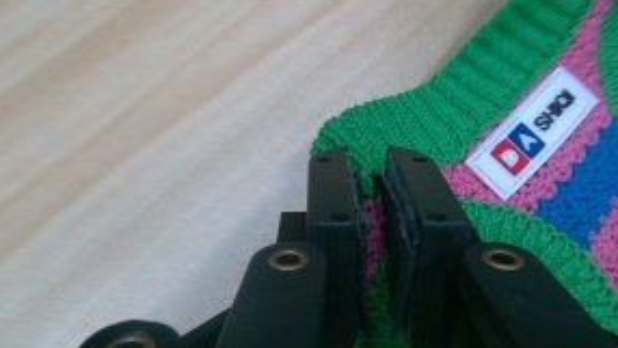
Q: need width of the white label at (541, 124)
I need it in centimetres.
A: 1.4
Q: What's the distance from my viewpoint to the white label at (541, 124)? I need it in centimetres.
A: 11.6
